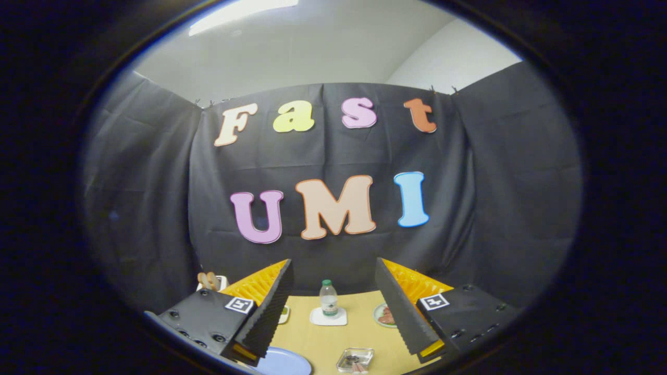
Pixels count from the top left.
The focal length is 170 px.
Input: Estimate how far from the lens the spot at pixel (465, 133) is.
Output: 77.6 cm
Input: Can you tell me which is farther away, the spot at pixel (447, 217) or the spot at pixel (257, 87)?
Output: the spot at pixel (257, 87)
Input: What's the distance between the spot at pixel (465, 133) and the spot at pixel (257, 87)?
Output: 252.3 cm
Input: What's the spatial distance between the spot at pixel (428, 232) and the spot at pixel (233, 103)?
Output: 150.0 cm
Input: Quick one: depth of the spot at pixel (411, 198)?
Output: 79.4 cm
